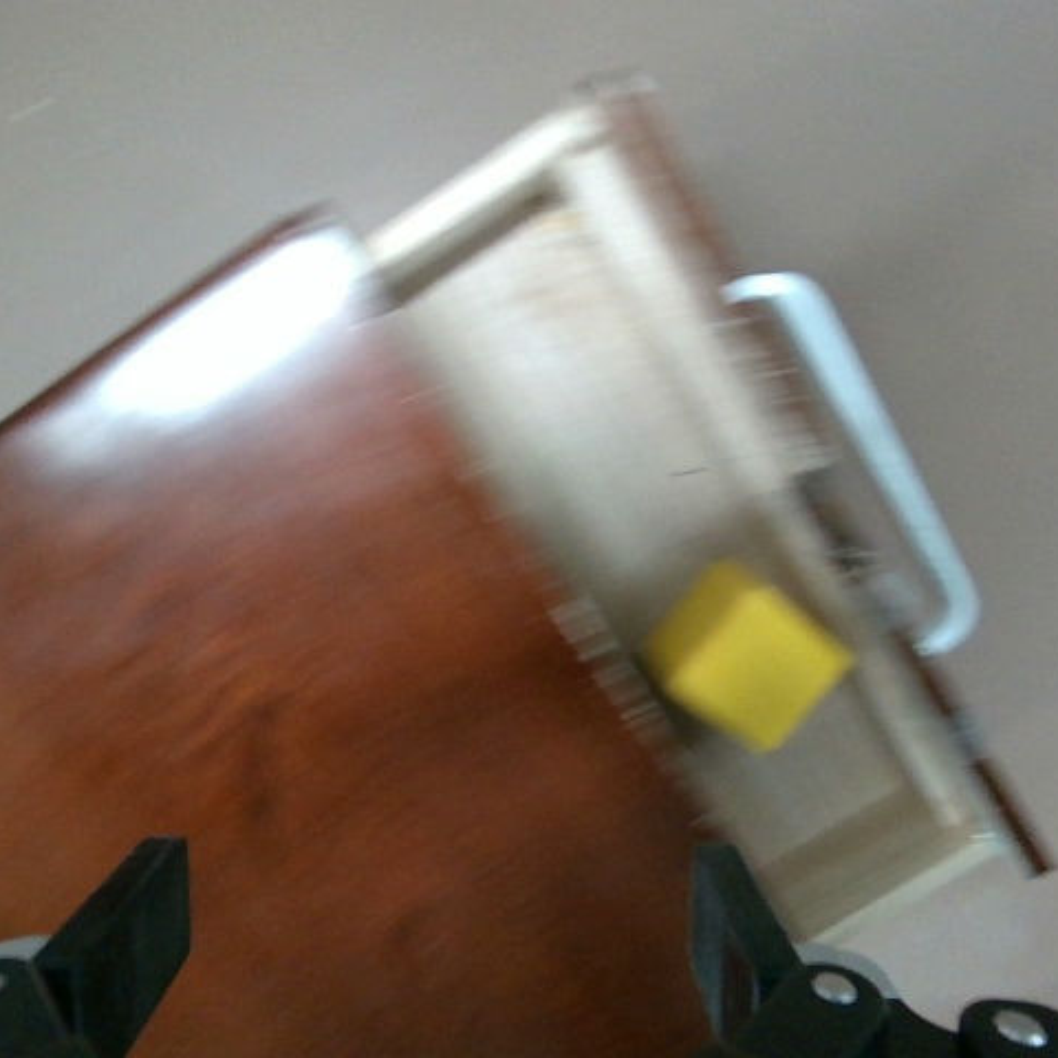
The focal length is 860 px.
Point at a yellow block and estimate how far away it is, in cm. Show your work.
Pixel: (748, 653)
Edge pixels: (676, 604), (808, 714)
Span in the image = sqrt((808 - 676)^2 + (714 - 604)^2) = 172 px
Real span: about 6.5 cm
Depth = focal length * real span / span in the image = 860 * 6.5 / 172 = 32.5 cm
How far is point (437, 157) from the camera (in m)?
0.430
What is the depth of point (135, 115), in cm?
42.1
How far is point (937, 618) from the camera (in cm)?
49.2
